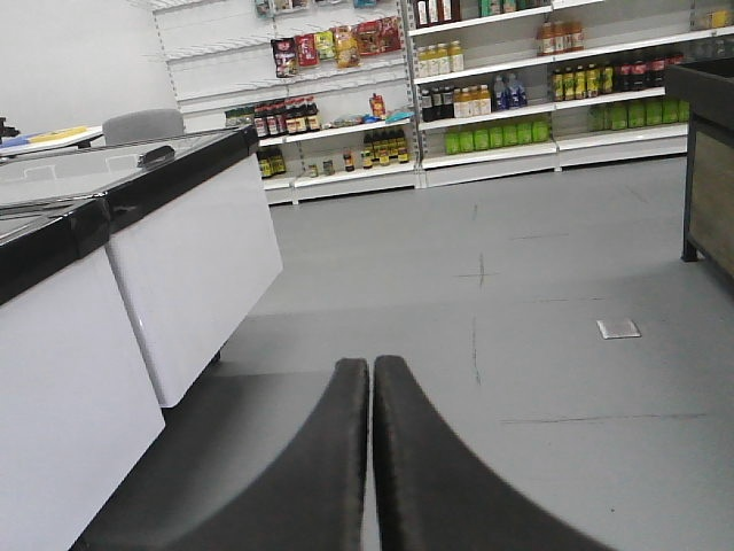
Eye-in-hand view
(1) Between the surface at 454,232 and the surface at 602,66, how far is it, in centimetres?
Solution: 169.1 cm.
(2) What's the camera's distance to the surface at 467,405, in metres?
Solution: 1.649 m.
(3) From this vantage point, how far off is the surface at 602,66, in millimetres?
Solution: 3707 mm.
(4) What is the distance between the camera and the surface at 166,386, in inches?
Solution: 50.3 in.
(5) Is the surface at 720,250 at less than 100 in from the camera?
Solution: Yes.
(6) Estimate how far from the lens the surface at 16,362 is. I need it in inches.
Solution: 34.6 in.
